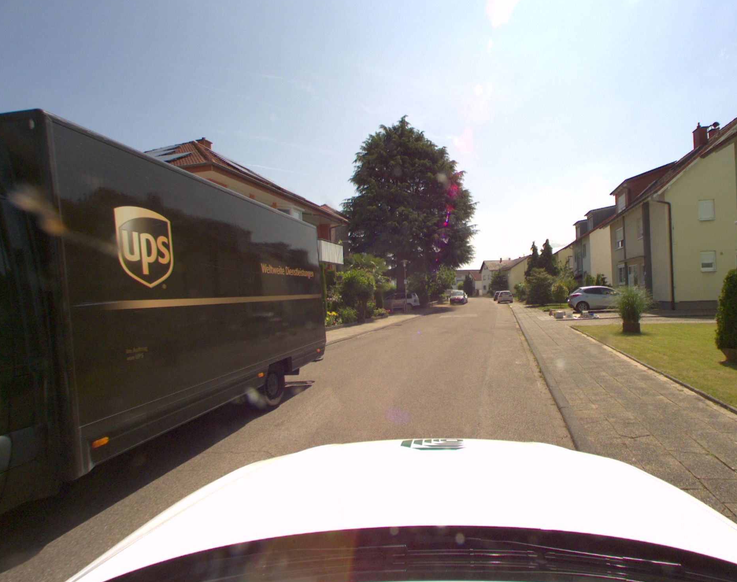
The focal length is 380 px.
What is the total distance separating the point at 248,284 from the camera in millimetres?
4979

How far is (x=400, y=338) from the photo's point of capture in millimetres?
13323

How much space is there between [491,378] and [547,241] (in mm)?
46538

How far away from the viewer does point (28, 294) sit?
2.85 meters

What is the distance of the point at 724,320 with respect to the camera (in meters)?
5.97

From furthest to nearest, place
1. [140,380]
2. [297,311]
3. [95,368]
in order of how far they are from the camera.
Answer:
[297,311] → [140,380] → [95,368]

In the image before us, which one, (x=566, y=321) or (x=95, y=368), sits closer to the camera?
(x=95, y=368)

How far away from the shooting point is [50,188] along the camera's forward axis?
10.3 feet

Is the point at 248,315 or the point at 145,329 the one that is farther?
the point at 248,315

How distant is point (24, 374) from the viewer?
272cm

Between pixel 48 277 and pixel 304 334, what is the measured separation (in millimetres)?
3694

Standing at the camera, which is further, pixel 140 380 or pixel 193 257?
pixel 193 257

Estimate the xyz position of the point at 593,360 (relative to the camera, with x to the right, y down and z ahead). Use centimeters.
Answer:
(459, 140, 714)

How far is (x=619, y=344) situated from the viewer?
8.45 m

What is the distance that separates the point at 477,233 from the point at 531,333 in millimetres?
26362

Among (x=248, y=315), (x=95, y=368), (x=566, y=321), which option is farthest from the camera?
(x=566, y=321)

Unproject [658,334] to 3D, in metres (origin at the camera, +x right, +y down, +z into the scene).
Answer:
(8.30, 1.23, 9.75)

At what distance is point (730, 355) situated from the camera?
232 inches

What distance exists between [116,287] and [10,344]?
28.8 inches

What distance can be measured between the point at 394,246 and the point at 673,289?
20075mm

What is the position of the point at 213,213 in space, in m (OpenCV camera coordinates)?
(-1.68, -0.85, 4.62)

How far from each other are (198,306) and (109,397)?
1191 mm

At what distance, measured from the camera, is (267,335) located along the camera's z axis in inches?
206
